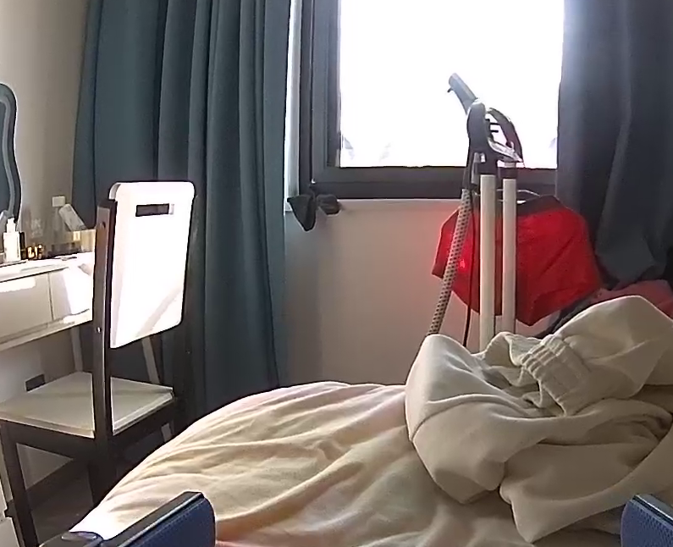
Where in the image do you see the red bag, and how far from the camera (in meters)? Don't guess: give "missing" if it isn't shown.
(529, 267), 1.41 m
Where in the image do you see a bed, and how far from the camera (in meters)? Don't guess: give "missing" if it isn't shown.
(344, 522), 0.47 m
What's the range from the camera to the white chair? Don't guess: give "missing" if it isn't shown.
1.31 m.
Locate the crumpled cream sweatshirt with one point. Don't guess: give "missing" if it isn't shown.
(591, 417)
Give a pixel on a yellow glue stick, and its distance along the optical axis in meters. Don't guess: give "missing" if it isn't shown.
missing
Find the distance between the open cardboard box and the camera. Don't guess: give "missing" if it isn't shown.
missing
